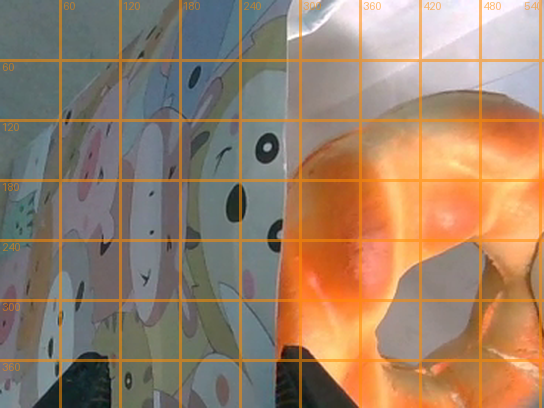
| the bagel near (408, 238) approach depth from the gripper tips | 0.033 m |
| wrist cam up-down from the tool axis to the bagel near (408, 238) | 0.006 m up |
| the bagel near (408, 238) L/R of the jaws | right |
